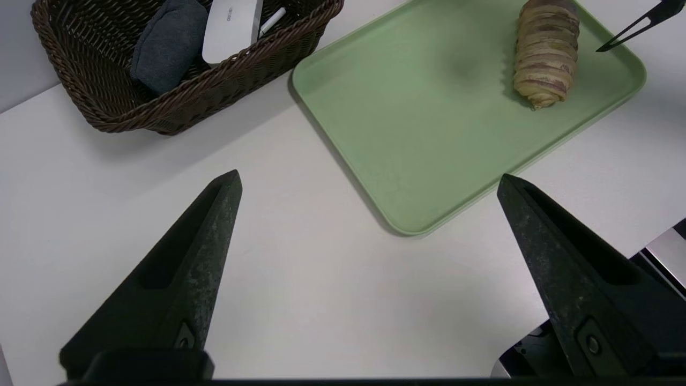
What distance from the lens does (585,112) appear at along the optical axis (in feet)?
1.372

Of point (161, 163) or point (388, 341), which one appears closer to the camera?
point (388, 341)

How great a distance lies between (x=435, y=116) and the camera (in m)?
0.426

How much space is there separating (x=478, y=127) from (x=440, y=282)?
0.630 ft

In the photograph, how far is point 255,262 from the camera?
387 millimetres

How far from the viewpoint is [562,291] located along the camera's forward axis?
3.49 inches

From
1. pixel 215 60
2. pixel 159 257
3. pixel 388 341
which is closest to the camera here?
pixel 159 257

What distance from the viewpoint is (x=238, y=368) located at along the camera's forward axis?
1.167 ft

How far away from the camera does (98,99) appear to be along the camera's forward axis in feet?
1.153

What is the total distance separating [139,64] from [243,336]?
32.7cm

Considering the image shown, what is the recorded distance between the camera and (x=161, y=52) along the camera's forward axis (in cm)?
39.9

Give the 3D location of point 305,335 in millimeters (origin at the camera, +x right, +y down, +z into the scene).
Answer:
(-39, 148, 362)

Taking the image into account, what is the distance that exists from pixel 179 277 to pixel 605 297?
0.093 m

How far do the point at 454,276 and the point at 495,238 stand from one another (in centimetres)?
6.3

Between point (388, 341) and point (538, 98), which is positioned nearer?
point (388, 341)

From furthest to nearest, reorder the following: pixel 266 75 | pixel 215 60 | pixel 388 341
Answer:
pixel 266 75 → pixel 215 60 → pixel 388 341

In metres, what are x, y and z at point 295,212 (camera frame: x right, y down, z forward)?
(-0.055, 0.020, 0.402)

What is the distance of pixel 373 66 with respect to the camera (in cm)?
45.0

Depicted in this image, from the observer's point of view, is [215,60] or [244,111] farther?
[244,111]

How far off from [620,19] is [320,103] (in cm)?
41.5

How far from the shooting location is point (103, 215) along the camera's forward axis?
41.1cm

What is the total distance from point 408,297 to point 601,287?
30.7 centimetres

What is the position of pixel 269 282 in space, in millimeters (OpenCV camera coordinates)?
(-80, 96, 380)
